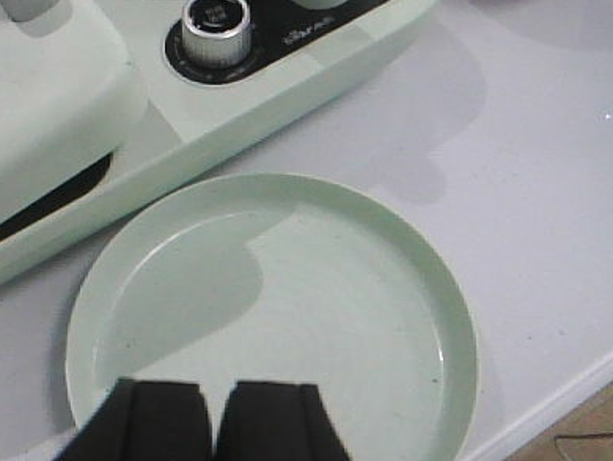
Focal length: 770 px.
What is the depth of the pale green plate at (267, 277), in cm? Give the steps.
Real size ≈ 18.2 cm
Edge pixels: (92, 269), (477, 384)
Size in the image = √((477 − 92)² + (384 − 269)²) = 402 px
Depth = focal length × real size / size in the image = 770 × 18.2 / 402 = 34.9 cm
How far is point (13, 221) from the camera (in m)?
0.332
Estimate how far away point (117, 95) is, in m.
0.304
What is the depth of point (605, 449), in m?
1.103
